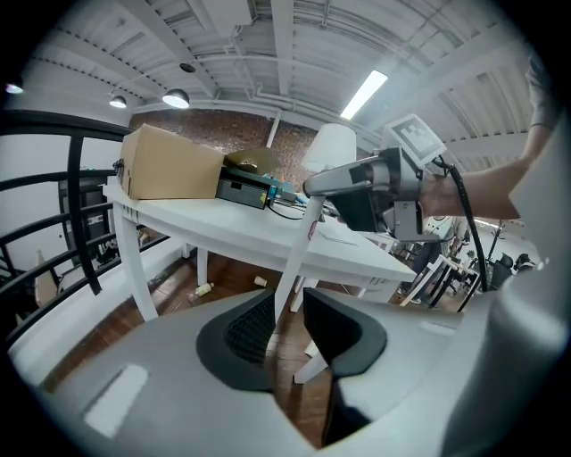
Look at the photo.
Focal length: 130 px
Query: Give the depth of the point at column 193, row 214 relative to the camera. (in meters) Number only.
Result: 0.211
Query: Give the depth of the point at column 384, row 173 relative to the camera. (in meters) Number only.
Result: 0.126
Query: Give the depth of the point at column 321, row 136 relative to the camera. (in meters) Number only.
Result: 0.421
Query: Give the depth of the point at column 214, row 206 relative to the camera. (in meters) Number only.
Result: 0.297
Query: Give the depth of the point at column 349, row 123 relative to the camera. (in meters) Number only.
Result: 2.275
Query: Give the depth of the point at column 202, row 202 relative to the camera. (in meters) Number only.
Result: 0.299
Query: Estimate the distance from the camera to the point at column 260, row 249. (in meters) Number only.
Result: 0.208
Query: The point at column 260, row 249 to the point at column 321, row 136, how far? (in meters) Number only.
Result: 0.447
